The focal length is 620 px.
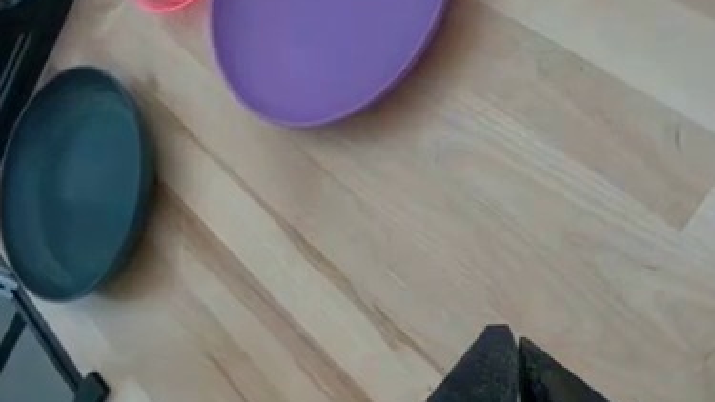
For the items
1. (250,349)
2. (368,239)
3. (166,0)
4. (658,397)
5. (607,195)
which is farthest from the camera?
(166,0)

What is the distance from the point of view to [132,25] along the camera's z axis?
56.4 cm

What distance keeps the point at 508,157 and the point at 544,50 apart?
62 mm

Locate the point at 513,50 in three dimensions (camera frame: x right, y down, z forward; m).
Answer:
(0.090, -0.086, 0.350)

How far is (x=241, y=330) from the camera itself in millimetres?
446

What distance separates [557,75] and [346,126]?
143 millimetres

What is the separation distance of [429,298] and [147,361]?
256mm

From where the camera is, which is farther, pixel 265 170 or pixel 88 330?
pixel 88 330

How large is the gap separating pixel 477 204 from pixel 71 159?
38.8 centimetres

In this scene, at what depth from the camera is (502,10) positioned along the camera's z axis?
35.8cm

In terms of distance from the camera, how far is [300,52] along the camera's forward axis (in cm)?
43.3

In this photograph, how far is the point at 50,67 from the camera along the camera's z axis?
62.9cm

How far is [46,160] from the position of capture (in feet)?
1.927

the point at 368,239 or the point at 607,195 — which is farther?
the point at 368,239

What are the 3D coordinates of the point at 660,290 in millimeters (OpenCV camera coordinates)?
(149, 44, 284)

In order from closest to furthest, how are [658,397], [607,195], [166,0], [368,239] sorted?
[658,397], [607,195], [368,239], [166,0]

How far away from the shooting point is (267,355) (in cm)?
42.8

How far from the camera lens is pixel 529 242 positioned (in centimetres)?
32.9

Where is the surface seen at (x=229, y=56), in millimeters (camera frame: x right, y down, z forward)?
(-86, -100, 454)

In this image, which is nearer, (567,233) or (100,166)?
(567,233)

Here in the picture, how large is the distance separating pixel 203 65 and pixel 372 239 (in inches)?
8.36

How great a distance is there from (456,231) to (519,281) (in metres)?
0.049

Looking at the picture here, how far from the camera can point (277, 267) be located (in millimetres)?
433
